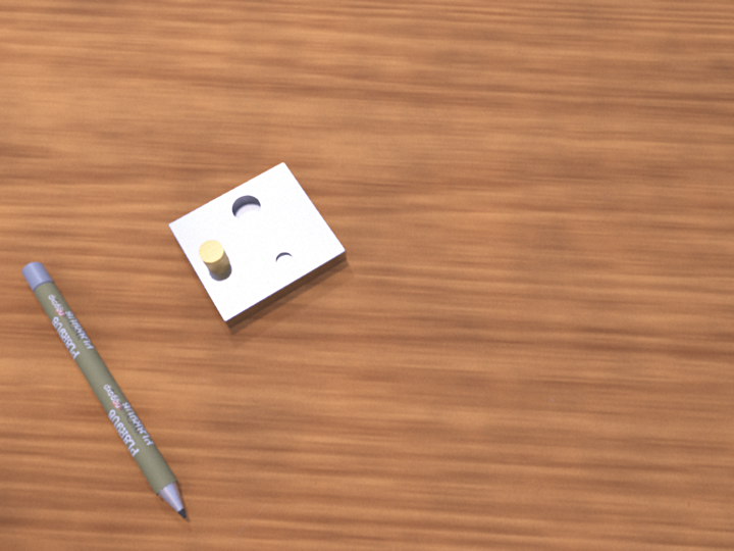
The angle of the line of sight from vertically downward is 22°.
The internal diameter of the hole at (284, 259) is 0.01 metres.
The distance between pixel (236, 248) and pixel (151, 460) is 0.10 metres.
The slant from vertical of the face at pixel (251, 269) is 90°.
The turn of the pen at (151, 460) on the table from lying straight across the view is 52°.
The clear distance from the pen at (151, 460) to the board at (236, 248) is 0.06 metres.
